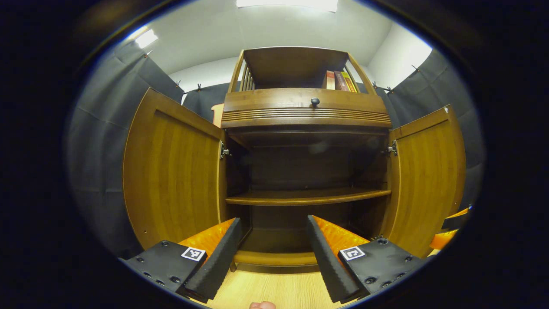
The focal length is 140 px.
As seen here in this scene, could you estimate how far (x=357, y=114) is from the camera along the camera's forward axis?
1.220 ft

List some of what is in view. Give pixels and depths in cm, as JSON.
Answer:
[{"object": "brown wooden shoe cabinet", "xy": [305, 113], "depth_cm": 38.1}]

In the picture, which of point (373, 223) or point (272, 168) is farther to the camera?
point (272, 168)

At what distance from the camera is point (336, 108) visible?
37.9 cm

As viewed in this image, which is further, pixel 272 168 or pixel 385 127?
pixel 272 168

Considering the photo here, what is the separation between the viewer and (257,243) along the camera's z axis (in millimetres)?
548

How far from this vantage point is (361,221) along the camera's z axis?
49.5 cm

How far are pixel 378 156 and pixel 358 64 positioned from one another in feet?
1.64

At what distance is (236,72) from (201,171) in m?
0.49

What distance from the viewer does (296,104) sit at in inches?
15.37

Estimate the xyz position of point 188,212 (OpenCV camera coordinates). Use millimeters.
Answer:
(-175, 132, 220)

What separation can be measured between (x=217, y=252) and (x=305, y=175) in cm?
66.5

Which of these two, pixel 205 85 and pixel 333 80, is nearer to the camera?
pixel 333 80

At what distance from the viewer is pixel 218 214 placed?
1.084ft

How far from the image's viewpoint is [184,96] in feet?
3.32

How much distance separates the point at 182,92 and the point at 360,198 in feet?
4.86

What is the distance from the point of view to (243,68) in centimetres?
63.5

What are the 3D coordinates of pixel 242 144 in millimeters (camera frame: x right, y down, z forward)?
(-127, -46, 537)
